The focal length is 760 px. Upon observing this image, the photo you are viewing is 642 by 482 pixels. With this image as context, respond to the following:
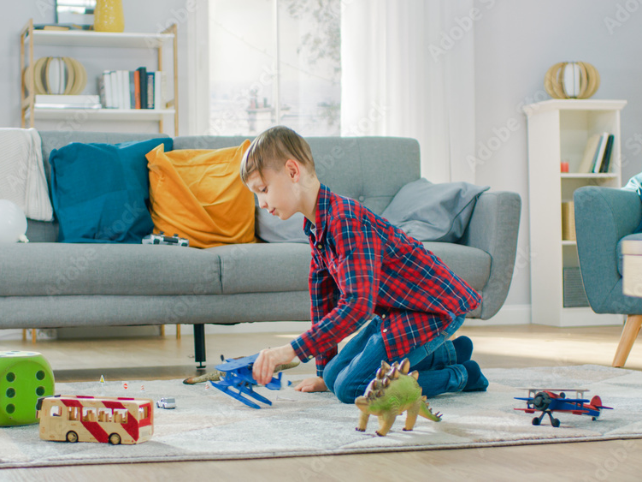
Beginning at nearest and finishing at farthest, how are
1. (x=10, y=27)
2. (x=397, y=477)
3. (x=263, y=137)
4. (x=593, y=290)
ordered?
(x=397, y=477), (x=263, y=137), (x=593, y=290), (x=10, y=27)

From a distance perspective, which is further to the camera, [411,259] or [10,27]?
[10,27]

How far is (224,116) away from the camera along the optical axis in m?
4.04

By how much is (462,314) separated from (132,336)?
2.24 meters

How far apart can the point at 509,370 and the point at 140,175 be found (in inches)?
55.7

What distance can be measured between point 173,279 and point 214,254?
149 millimetres

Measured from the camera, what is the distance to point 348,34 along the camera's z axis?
4.11 meters

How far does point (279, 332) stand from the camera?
3897 millimetres

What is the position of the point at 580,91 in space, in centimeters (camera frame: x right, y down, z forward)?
(138, -79, 411)

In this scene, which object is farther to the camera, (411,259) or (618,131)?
(618,131)

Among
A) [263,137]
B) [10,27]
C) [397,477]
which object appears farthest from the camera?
[10,27]

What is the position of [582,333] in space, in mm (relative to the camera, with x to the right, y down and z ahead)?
(1230, 435, 3650)

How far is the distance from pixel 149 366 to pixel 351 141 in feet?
3.80

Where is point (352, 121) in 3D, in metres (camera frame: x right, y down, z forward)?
(0.17, -0.64, 4.07)

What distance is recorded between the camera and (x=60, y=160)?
8.64 feet

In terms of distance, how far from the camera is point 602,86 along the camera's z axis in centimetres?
445

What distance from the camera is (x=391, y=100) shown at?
408 cm

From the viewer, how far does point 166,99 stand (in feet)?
12.7

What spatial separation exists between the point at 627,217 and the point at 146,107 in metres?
2.29

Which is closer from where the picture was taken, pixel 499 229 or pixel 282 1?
pixel 499 229

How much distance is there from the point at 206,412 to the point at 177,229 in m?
1.05

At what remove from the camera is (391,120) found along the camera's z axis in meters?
4.06

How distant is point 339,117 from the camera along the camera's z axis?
13.7 feet
